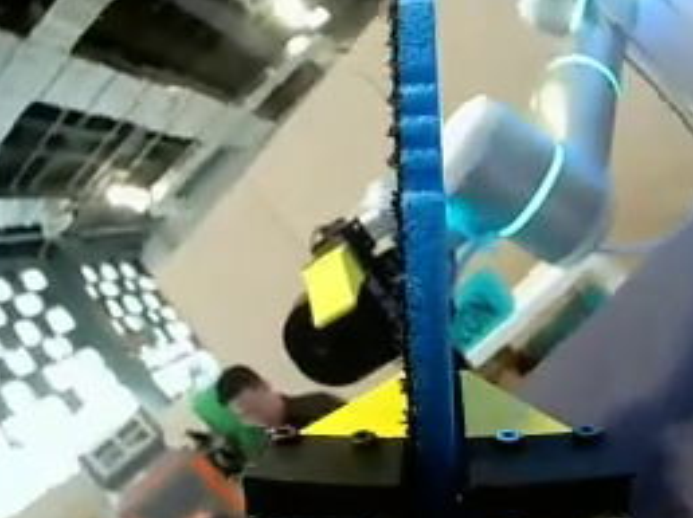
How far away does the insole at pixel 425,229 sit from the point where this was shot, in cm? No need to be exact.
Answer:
about 8 centimetres
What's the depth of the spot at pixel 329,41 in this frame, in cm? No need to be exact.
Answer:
about 708 centimetres
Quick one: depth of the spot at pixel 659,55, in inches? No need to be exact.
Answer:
about 73 inches
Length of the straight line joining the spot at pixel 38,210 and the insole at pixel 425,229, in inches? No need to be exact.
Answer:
about 303 inches
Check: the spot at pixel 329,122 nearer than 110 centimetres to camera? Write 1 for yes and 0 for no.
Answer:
0
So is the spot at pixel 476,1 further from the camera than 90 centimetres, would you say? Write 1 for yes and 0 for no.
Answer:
1
